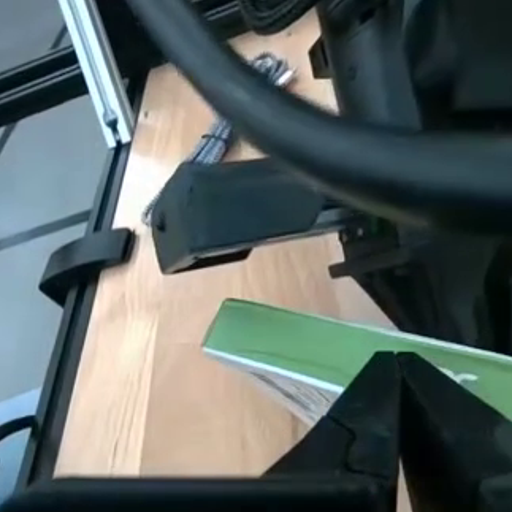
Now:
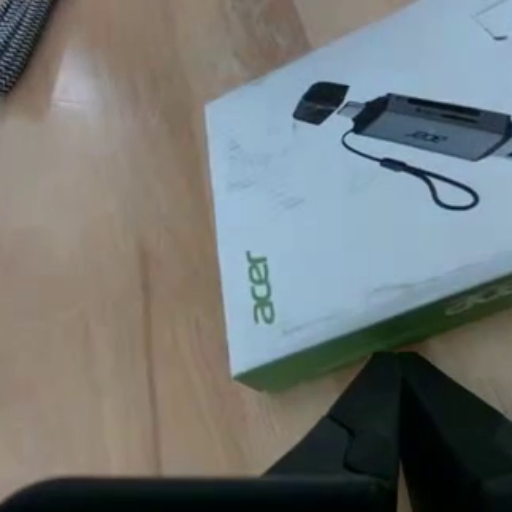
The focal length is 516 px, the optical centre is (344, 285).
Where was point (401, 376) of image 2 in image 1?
on the gripper
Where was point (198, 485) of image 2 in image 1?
on the gripper
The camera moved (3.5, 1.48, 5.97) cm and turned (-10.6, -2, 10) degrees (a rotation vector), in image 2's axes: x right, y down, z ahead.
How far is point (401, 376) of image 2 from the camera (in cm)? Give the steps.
Same point in image 1: it moves with the camera, so can't triangulate
Estimated depth ≈ 9.3 cm
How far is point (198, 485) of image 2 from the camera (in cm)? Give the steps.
Same point in image 1: it moves with the camera, so can't triangulate
Estimated depth ≈ 3.5 cm
